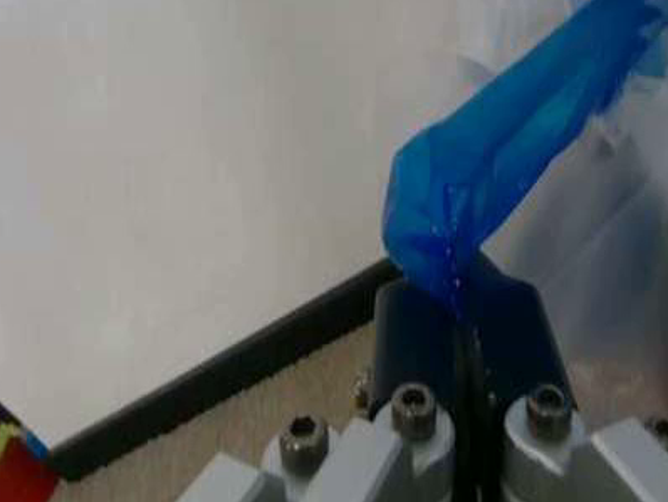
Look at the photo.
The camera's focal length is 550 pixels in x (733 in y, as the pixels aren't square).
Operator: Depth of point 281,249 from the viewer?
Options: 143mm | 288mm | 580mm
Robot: 580mm
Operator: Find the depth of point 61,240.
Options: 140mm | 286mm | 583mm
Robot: 583mm
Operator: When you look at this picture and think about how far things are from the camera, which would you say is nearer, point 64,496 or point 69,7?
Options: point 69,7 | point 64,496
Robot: point 69,7
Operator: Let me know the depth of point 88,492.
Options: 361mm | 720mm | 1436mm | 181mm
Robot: 720mm
